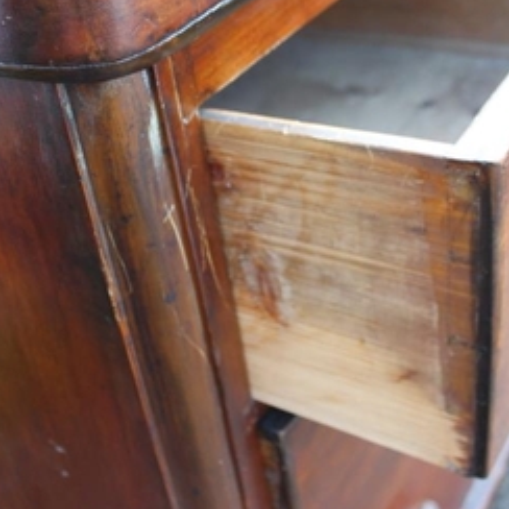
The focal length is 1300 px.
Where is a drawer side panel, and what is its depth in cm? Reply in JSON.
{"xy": [355, 282], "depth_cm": 71.0}
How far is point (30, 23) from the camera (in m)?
0.62
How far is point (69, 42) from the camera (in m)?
0.62
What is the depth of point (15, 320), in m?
0.79
